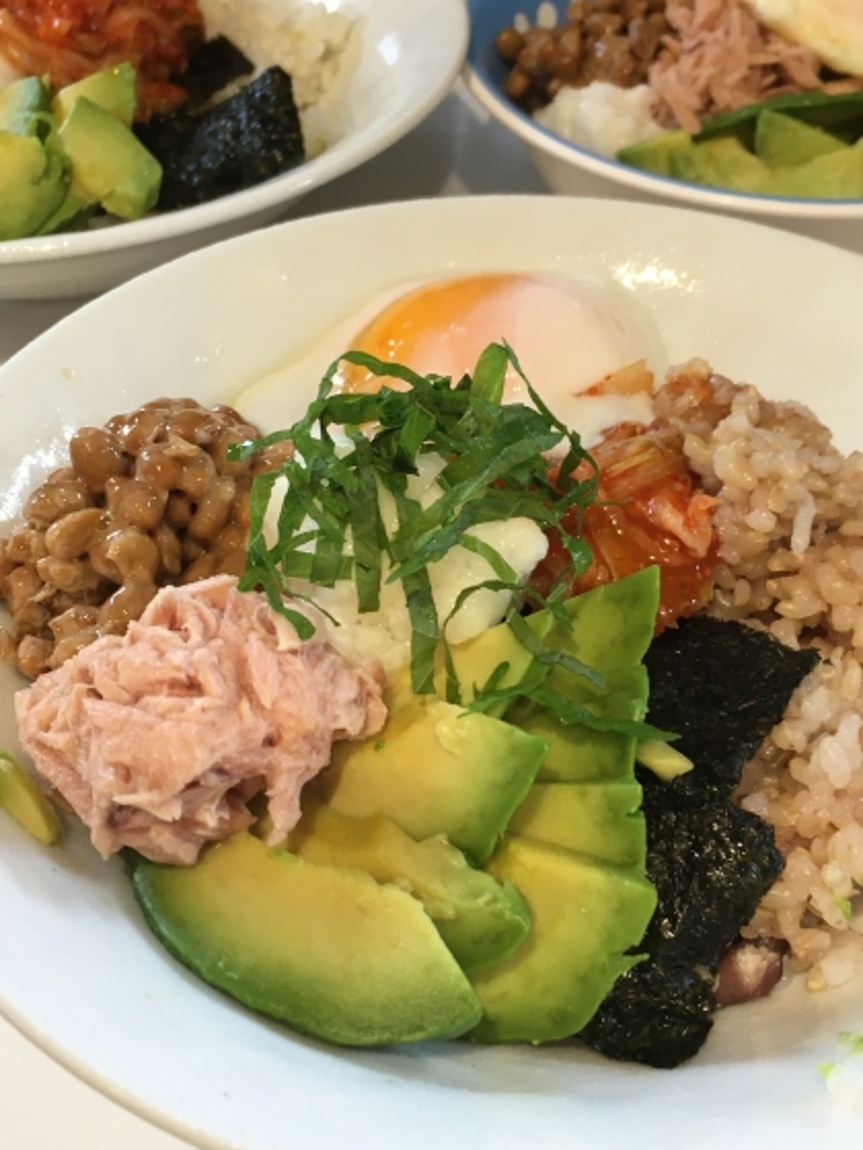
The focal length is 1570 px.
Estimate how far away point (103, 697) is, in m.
0.298
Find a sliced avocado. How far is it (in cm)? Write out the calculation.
Location: (307, 945)
Edges: (134, 875), (479, 1011)
Span in the image = √((479 - 134)² + (1011 - 875)²) = 371 px
True span ≈ 6.7 cm
Depth = focal length × true span / span in the image = 1570 × 6.7 / 371 = 28.4 cm
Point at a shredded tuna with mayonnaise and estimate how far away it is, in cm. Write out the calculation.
Location: (196, 719)
Edges: (35, 760), (377, 670)
Span in the image = √((377 - 35)² + (760 - 670)²) = 354 px
True span ≈ 6.6 cm
Depth = focal length × true span / span in the image = 1570 × 6.6 / 354 = 29.3 cm
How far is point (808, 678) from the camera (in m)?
0.328
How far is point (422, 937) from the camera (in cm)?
27.8
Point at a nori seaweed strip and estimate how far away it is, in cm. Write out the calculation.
Location: (699, 834)
Edges: (658, 1064), (740, 625)
Span in the image = √((740 - 658)² + (1064 - 625)²) = 447 px
True span ≈ 8.7 cm
Depth = focal length × true span / span in the image = 1570 × 8.7 / 447 = 30.6 cm
